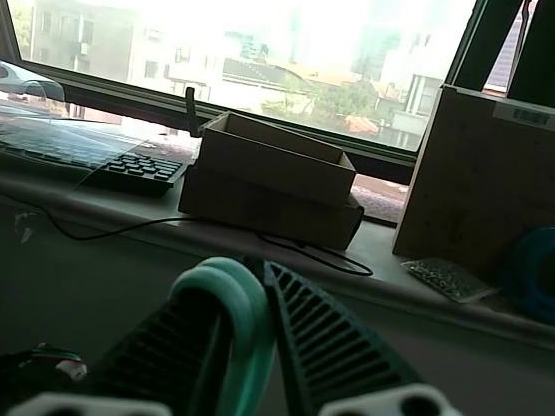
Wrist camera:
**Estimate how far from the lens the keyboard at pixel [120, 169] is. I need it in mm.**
539 mm, roughly.

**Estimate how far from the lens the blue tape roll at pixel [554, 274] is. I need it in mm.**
496 mm, roughly.

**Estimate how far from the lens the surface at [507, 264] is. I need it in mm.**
516 mm, roughly.

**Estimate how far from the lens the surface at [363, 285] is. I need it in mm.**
472 mm, roughly.

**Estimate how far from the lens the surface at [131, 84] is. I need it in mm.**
956 mm, roughly.

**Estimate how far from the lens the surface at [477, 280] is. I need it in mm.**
494 mm, roughly.

